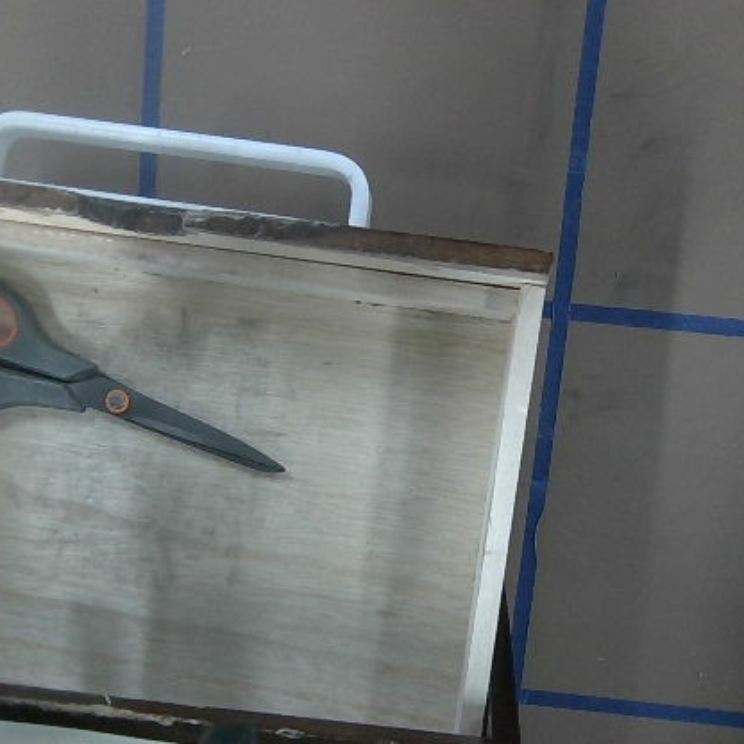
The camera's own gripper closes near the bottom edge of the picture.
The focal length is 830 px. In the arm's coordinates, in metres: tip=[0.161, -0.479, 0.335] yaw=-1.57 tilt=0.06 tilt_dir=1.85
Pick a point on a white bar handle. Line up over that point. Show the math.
White bar handle: pixel (11, 126)
Spot straight below the gripper: (497, 525)
Offset right in the image ~ -0.202 m
Offset up in the image ~ 0.168 m
Image right, in the arm's axes = (cos(yaw), sin(yaw)) = (cos(-1.57), sin(-1.57)) = (0.001, -1.000)
Image up, in the arm's axes = (-sin(yaw), cos(yaw)) = (1.000, 0.001)
Move = offset right * image right + offset up * image up = -0.202 * (0.001, -1.000) + 0.168 * (1.000, 0.001) = (0.168, 0.202) m
New position = tip + move = (0.161, -0.479) + (0.168, 0.202) = (0.329, -0.277) m
Distance to move = sqrt(0.168**2 + 0.202**2) = 0.263 m
Lined up before moving (within 0.02 m)? 0.263 >= 0.02, so no
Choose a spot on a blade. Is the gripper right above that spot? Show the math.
Blade: pixel (102, 394)
Spot straight below the gripper: (497, 525)
Offset right in the image ~ -0.181 m
Offset up in the image ~ 0.053 m
Image right, in the arm's axes = (cos(yaw), sin(yaw)) = (cos(-1.57), sin(-1.57)) = (0.001, -1.000)
Image up, in the arm's axes = (-sin(yaw), cos(yaw)) = (1.000, 0.001)
Move = offset right * image right + offset up * image up = -0.181 * (0.001, -1.000) + 0.053 * (1.000, 0.001) = (0.053, 0.181) m
New position = tip + move = (0.161, -0.479) + (0.053, 0.181) = (0.214, -0.298) m
Distance to move = sqrt(0.053**2 + 0.181**2) = 0.189 m
Lined up (within 0.02 m)? 0.189 >= 0.02, so no
